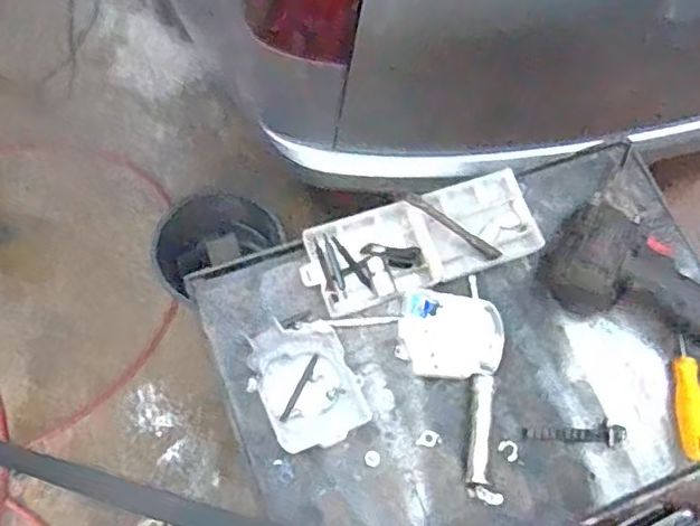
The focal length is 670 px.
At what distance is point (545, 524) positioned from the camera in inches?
21.84

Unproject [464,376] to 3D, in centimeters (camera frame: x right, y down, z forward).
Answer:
(10.0, 9.9, 58.0)

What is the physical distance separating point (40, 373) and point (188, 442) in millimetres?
346

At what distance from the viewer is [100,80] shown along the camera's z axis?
168.8 cm

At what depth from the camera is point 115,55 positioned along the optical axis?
1.725 m

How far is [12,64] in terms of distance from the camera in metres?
1.704

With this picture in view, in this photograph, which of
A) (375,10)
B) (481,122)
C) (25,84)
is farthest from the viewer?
(25,84)

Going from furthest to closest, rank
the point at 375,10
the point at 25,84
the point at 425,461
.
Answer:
the point at 25,84
the point at 375,10
the point at 425,461

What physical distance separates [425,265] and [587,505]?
0.812ft

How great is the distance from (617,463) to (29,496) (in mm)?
1136

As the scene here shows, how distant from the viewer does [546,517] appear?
55.7cm

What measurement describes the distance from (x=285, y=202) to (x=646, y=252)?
40.12 inches

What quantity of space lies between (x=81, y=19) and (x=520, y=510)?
1707mm

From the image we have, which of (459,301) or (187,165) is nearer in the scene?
(459,301)

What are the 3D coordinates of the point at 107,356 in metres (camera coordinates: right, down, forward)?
(-0.517, 0.199, 1.423)

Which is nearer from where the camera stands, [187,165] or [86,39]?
[187,165]

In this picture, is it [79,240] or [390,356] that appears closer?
[390,356]

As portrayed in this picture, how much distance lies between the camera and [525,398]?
0.594 m

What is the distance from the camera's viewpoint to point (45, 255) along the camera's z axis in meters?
1.485

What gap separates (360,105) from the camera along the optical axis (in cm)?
129.7

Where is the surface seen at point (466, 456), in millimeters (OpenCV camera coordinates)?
(99, 164, 566)

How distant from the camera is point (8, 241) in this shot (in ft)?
4.877

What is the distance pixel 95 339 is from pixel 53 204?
13.44 inches
